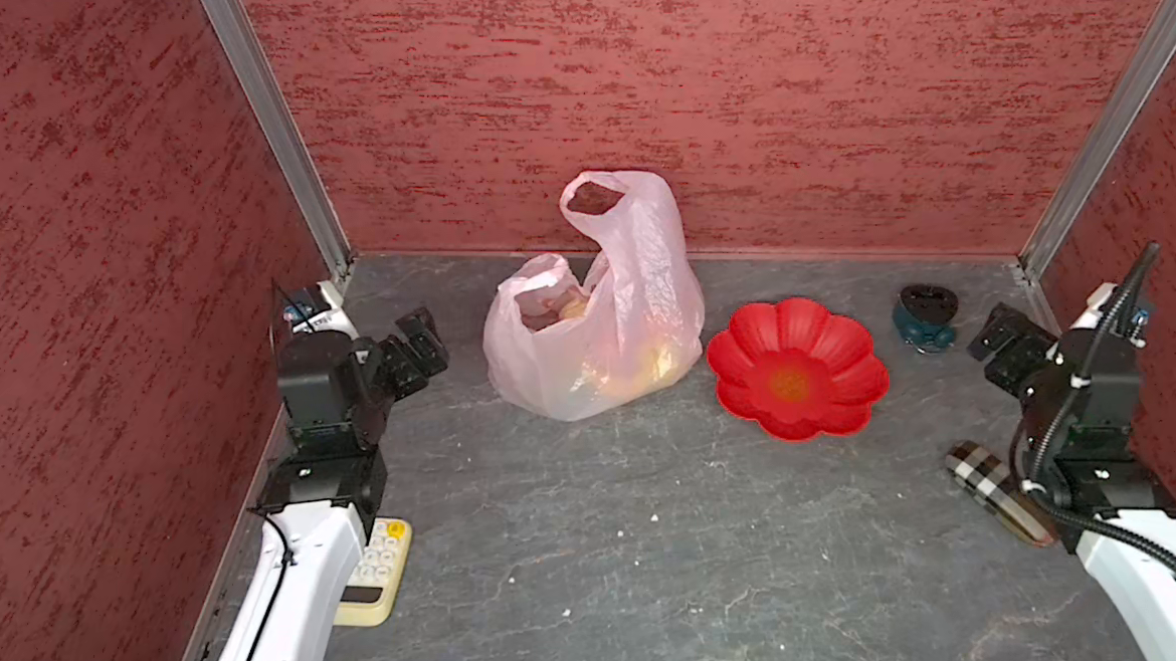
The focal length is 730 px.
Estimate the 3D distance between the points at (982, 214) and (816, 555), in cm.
65.3
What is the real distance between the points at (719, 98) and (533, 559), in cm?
66.8
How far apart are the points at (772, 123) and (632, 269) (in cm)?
31.1
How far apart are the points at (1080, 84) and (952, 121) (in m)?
0.17
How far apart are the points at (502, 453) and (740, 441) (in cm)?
33.1
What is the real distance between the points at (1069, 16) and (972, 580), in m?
0.73
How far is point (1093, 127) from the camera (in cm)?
107.3
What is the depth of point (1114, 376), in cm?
56.6
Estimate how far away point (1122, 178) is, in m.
1.06
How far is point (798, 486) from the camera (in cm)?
97.5
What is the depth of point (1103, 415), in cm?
58.7
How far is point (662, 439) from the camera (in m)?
1.02
